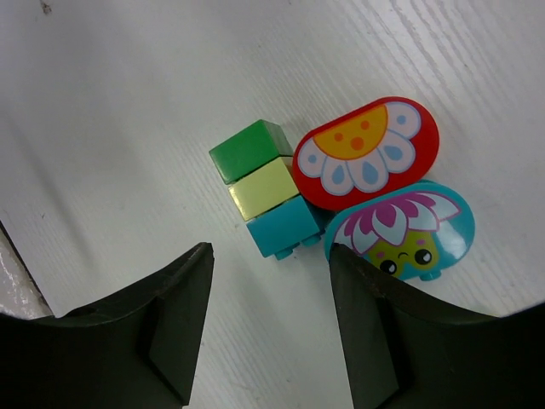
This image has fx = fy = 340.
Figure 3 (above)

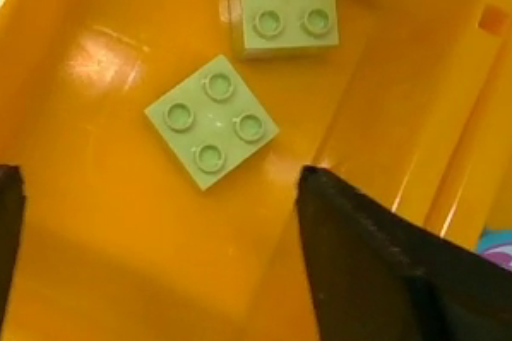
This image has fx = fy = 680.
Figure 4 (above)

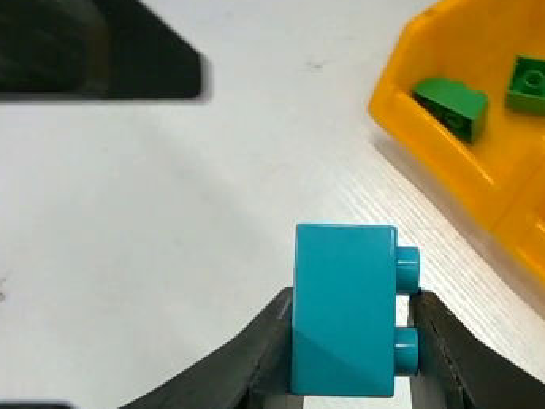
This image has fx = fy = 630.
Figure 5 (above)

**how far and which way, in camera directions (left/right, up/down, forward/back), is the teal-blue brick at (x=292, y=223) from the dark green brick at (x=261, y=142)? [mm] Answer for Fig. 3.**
Right 14 mm, down 38 mm, back 0 mm

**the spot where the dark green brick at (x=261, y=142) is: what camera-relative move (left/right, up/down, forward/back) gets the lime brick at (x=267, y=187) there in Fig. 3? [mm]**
Left 3 mm, up 21 mm, back 1 mm

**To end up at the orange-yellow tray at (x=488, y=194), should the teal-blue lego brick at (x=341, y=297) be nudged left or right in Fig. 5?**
Right

